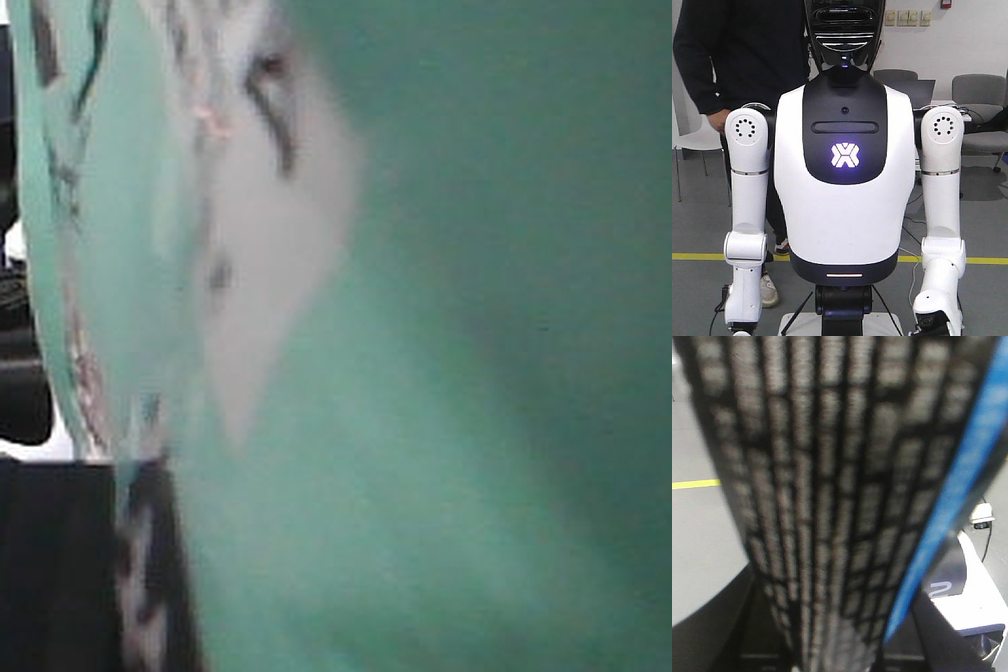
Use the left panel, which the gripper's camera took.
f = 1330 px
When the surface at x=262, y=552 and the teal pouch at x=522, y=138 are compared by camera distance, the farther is the teal pouch at x=522, y=138.
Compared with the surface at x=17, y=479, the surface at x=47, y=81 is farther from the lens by 1.2in.
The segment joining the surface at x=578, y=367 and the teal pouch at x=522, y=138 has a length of 0.8in.
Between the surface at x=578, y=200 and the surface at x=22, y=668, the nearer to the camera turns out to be the surface at x=22, y=668.
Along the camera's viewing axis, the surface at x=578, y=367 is 4.2in out.
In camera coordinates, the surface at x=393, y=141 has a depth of 4.2in.
